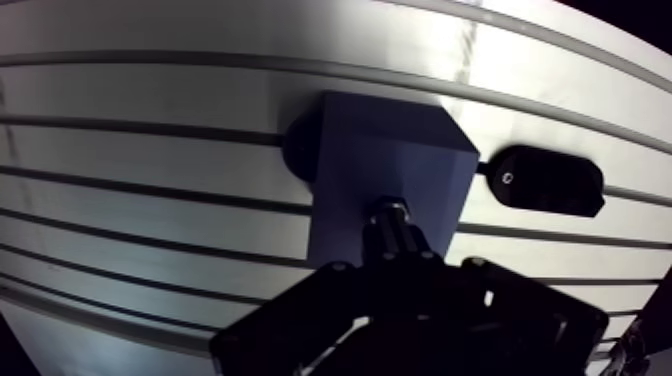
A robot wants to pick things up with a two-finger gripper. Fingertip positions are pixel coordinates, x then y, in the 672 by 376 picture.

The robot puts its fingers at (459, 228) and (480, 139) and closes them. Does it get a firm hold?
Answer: No

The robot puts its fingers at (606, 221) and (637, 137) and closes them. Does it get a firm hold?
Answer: No

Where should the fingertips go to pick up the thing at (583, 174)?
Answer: [[539, 219], [559, 136]]

